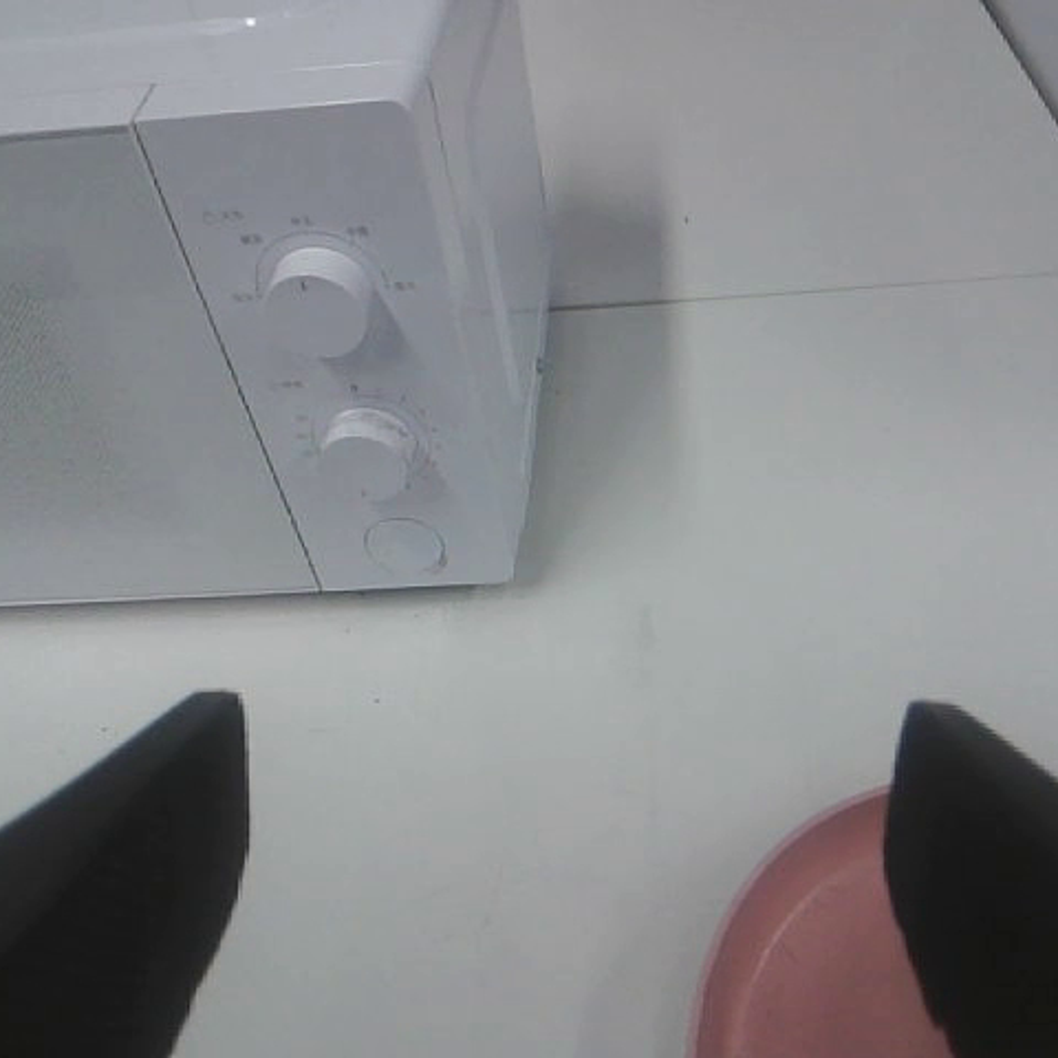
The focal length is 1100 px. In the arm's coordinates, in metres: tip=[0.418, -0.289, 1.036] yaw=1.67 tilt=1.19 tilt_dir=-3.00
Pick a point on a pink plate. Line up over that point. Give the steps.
Pink plate: at (810, 979)
Spot straight below the gripper: below the image
Gap right in the image ≈ 0.057 m
Gap up in the image ≈ 0.094 m
Image right, in the arm's axes = (cos(yaw), sin(yaw)) = (cos(1.67), sin(1.67)) = (-0.099, 0.995)
Image up, in the arm's axes = (-sin(yaw), cos(yaw)) = (-0.995, -0.099)
Move = gap right * image right + gap up * image up = 0.057 * (-0.099, 0.995) + 0.094 * (-0.995, -0.099) = (-0.099, 0.047) m
New position = tip + move = (0.418, -0.289) + (-0.099, 0.047) = (0.319, -0.242) m
Length of the move = sqrt((-0.099)^2 + 0.047^2) = 0.110 m
Lined up before the move (within 0.02 m)? 0.110 >= 0.02, so no
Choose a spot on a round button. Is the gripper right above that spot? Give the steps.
Round button: at (320, 292)
Spot straight below the gripper: below the image
Gap right in the image ≈ -0.092 m
Gap up in the image ≈ 0.257 m
Image right, in the arm's axes = (cos(yaw), sin(yaw)) = (cos(1.67), sin(1.67)) = (-0.099, 0.995)
Image up, in the arm's axes = (-sin(yaw), cos(yaw)) = (-0.995, -0.099)
Move = gap right * image right + gap up * image up = -0.092 * (-0.099, 0.995) + 0.257 * (-0.995, -0.099) = (-0.247, -0.117) m
New position = tip + move = (0.418, -0.289) + (-0.247, -0.117) = (0.171, -0.406) m
Length of the move = sqrt((-0.247)^2 + (-0.117)^2) = 0.273 m
Lined up (within 0.02 m)? 0.273 >= 0.02, so no
